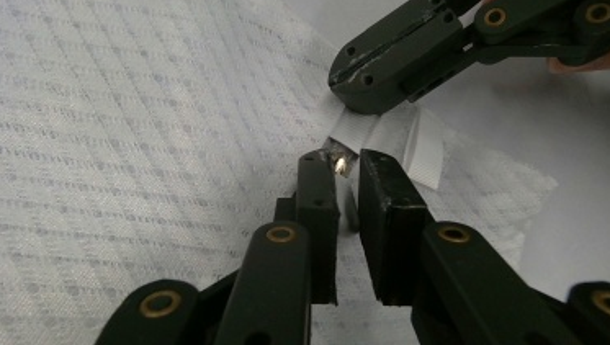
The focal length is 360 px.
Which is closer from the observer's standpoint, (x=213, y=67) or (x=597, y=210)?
(x=213, y=67)

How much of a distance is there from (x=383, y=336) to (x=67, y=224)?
0.294ft

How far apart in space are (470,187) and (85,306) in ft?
0.396

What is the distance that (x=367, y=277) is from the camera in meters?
0.105

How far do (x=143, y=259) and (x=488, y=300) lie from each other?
7.7 cm

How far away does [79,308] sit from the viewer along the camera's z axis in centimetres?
8.1

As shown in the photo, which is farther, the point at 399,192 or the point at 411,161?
the point at 411,161

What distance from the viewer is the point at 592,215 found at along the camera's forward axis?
0.529 ft

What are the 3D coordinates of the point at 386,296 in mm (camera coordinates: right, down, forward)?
(16, 25, 70)

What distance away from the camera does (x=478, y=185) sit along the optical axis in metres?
0.125

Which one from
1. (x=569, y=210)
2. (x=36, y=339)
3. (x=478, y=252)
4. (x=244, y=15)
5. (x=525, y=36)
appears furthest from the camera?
(x=569, y=210)

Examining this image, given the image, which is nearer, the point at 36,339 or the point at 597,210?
the point at 36,339

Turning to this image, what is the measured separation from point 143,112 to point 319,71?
6.0cm

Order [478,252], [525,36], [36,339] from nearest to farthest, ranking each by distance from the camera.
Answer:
[478,252]
[36,339]
[525,36]

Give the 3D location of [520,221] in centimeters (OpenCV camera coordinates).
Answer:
(7.3, 1.7, 11.9)

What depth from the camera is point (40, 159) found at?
0.088 metres

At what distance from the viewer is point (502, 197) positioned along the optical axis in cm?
12.0

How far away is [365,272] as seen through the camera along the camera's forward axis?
10.2 centimetres

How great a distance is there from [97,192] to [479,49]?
110 mm

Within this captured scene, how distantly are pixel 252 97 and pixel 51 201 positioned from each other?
0.200 feet

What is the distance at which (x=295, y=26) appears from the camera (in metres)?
0.128

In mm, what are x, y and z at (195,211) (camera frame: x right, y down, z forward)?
(-30, 11, 97)

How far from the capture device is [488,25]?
0.307 ft
